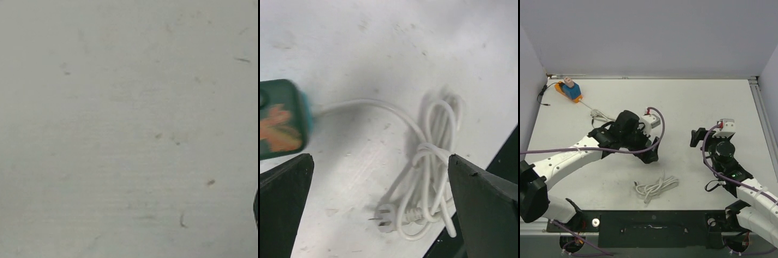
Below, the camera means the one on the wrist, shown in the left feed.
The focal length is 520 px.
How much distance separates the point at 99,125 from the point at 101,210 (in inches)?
2.34

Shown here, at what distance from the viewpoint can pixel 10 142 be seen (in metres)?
0.352

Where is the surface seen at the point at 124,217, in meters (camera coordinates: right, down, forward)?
(-0.003, 0.052, 0.310)

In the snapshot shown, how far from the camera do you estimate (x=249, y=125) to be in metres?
0.322

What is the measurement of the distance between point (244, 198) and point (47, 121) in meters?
0.140

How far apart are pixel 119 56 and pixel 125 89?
0.028 m

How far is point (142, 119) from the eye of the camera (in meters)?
0.341

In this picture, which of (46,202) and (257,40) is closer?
(46,202)

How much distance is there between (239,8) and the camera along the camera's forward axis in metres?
0.369

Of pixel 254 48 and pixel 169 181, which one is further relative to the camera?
pixel 254 48

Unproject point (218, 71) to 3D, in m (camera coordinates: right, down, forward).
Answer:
(0.060, -0.038, 0.347)

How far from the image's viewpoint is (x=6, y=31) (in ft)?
1.328

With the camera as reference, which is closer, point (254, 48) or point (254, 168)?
point (254, 168)

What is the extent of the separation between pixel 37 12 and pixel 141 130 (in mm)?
141

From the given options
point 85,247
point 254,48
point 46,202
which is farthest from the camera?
point 254,48

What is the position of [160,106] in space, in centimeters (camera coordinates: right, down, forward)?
(2.1, -1.5, 34.3)

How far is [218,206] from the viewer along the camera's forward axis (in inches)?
11.84

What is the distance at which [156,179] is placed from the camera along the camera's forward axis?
1.041 feet

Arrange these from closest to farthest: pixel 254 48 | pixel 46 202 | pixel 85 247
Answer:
pixel 85 247
pixel 46 202
pixel 254 48

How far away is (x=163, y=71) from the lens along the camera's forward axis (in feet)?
1.166

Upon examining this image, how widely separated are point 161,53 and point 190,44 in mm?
21

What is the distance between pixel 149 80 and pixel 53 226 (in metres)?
0.116

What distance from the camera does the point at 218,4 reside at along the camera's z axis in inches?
14.78
